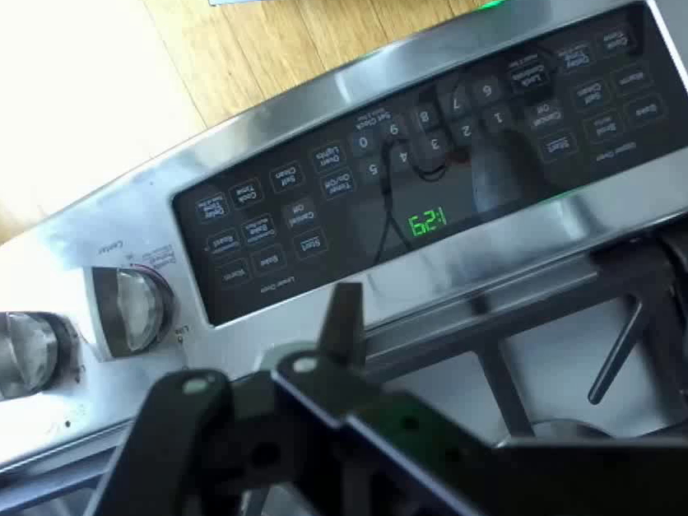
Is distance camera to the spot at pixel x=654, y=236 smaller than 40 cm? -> Yes
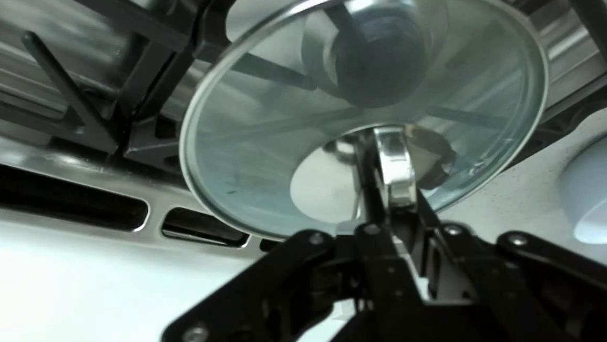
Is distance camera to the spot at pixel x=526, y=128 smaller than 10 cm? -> No
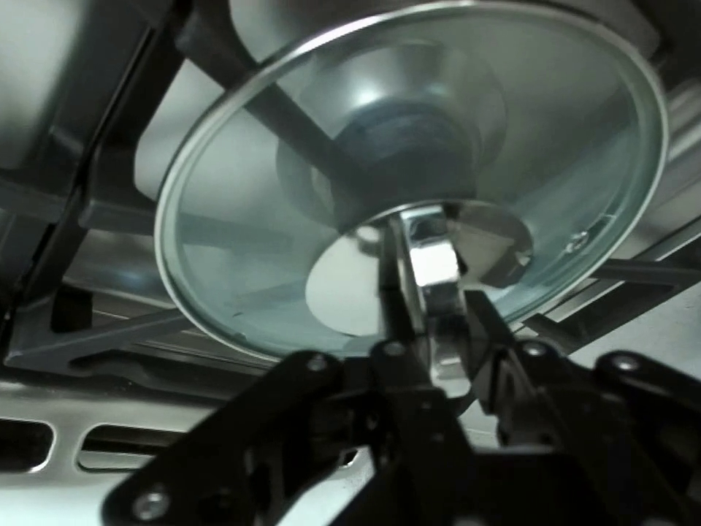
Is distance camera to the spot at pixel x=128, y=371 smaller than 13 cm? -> No
